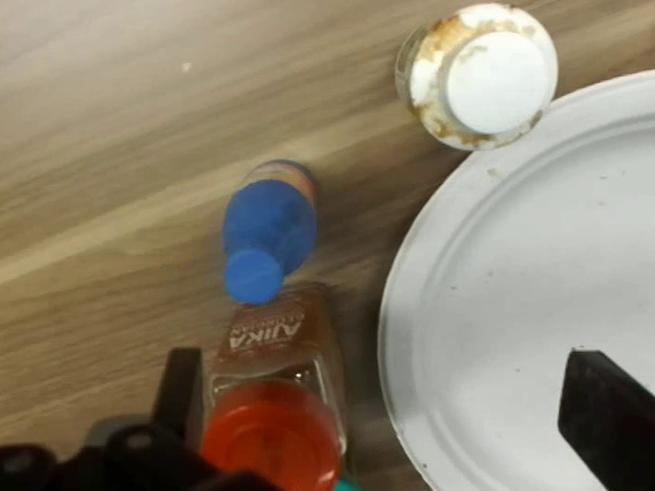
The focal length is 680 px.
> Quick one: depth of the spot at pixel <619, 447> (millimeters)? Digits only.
139
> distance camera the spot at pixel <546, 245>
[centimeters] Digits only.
29.4
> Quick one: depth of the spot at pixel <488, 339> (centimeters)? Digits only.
30.6
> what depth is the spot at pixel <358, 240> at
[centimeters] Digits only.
29.7
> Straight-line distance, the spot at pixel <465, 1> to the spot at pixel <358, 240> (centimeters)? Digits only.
10.3
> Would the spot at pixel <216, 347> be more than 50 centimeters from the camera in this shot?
no
